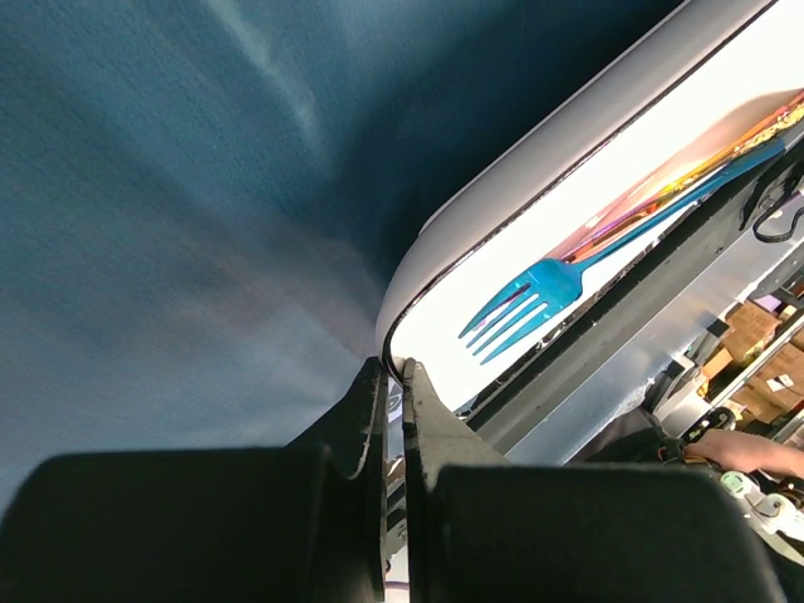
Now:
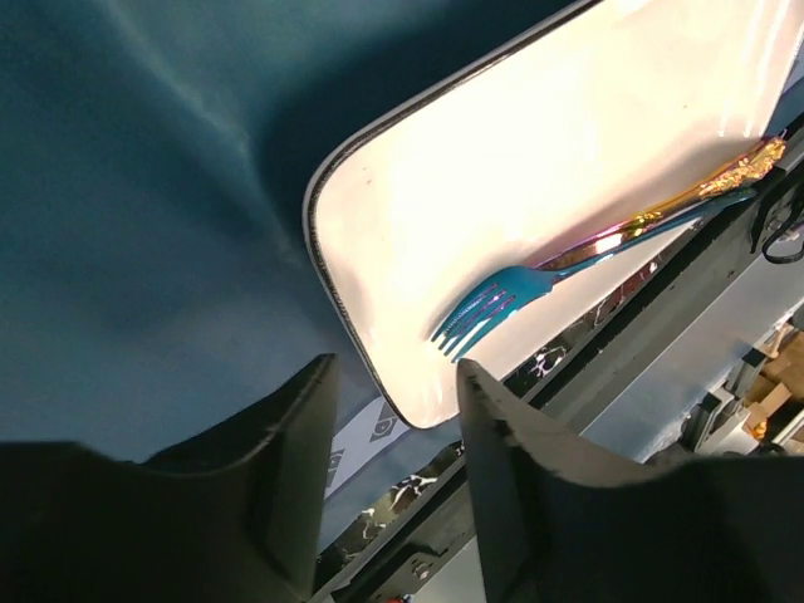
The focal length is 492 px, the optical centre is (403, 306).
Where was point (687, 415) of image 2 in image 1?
[652, 381]
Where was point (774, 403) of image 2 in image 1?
[716, 367]
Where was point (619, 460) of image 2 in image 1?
on the gripper
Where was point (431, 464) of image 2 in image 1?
hidden
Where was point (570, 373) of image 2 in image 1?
[563, 346]
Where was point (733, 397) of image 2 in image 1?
[693, 364]
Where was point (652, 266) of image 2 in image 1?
[655, 242]
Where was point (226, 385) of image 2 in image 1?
[244, 367]
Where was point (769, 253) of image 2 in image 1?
[759, 230]
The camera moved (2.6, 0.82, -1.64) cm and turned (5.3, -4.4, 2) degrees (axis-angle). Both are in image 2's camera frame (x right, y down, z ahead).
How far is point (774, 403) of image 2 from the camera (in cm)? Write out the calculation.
In image 1: (716, 367)
Lens distortion: small
Without the rotation = (716, 367) rotated by (-5.3, 4.4, -2) degrees = (780, 406)
Parallax in x = 780 - 774 = 6 px, too small to triangulate
Estimated depth: about 324.7 cm
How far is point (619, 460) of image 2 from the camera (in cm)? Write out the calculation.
In image 1: it moves with the camera, so can't triangulate
Estimated depth: about 7.6 cm
